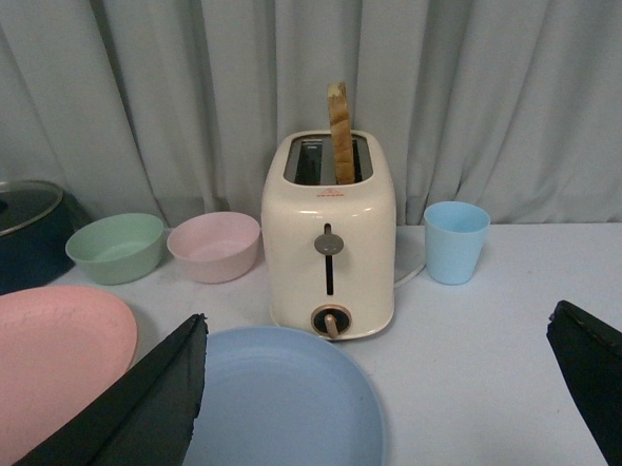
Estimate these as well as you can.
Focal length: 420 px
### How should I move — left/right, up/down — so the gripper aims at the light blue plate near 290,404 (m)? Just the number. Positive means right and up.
-0.041, -0.254

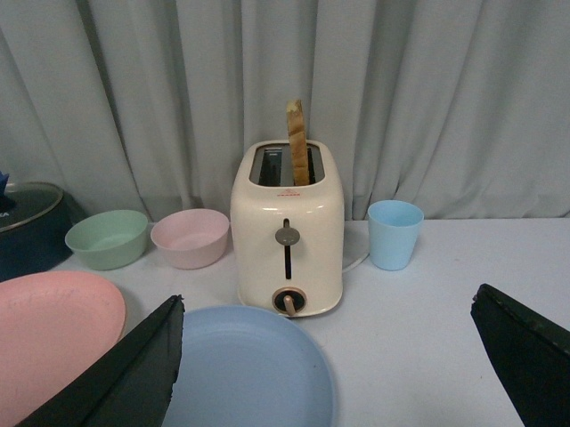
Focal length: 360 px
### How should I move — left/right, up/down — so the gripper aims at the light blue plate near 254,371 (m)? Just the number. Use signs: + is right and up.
-0.041, -0.254

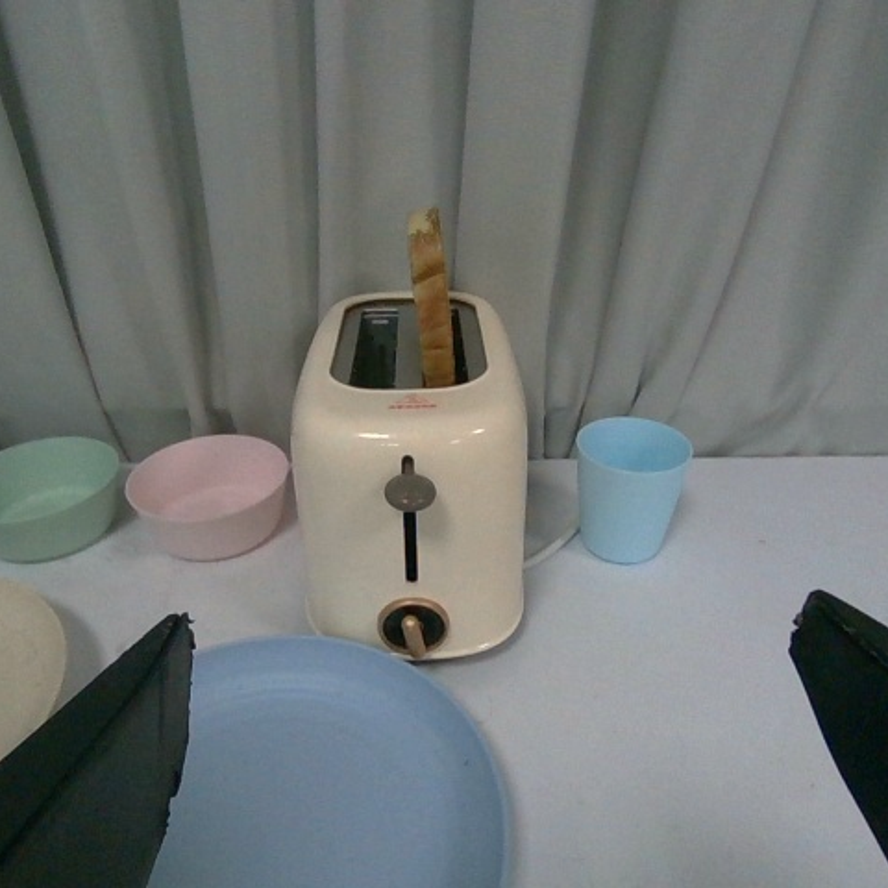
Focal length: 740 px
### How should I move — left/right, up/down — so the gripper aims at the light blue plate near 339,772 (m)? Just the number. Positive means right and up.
-0.041, -0.254

